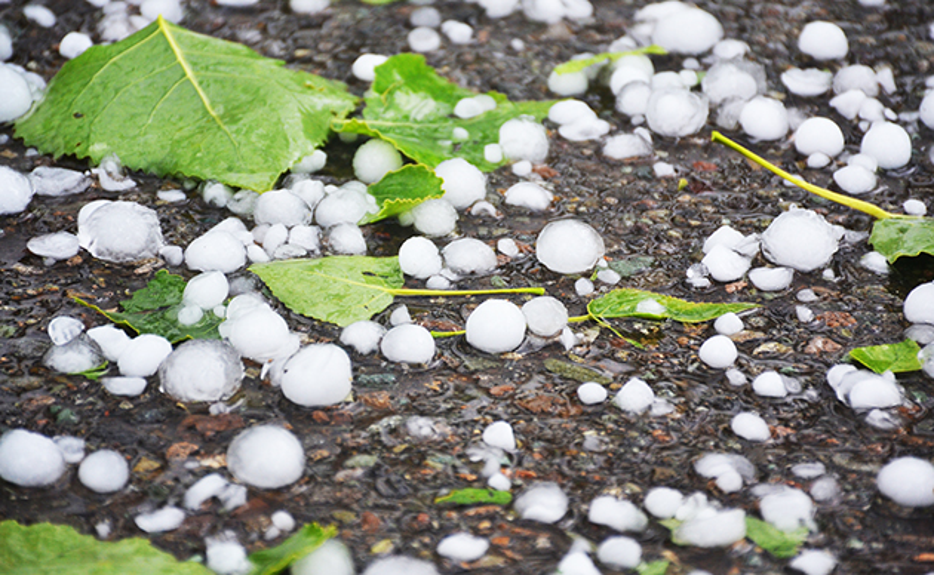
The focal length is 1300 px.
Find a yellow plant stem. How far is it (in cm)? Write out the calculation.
Position in the image: (804, 184)
Edges: (710, 137), (900, 217)
Size in pixels = √((900 − 710)² + (217 − 137)²) = 206 px
Actual size ≈ 5.1 cm
Distance = focal length × actual size / size in pixels = 1300 × 5.1 / 206 = 32.2 cm
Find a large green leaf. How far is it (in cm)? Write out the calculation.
Position in the image: (186, 107)
Edges: (17, 122), (352, 110)
Size in pixels = √((352 − 17)² + (122 − 110)²) = 335 px
Actual size ≈ 8.6 cm
Distance = focal length × actual size / size in pixels = 1300 × 8.6 / 335 = 33.4 cm
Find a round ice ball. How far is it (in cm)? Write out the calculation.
Position in the image: (202, 371)
Edges: (159, 377), (242, 366)
Size in pixels = √((242 − 159)² + (377 − 366)²) = 84 px
Actual size ≈ 1.7 cm
Distance = focal length × actual size / size in pixels = 1300 × 1.7 / 84 = 26.3 cm
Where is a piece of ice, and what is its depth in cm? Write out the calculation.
Position in the image: (266, 457)
Edges: (227, 454), (304, 461)
Size in pixels = √((304 − 227)² + (461 − 454)²) = 77 px
Actual size ≈ 1.5 cm
Distance = focal length × actual size / size in pixels = 1300 × 1.5 / 77 = 25.3 cm
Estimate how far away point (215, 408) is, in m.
0.268
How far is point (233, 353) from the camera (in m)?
0.272
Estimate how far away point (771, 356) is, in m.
0.284
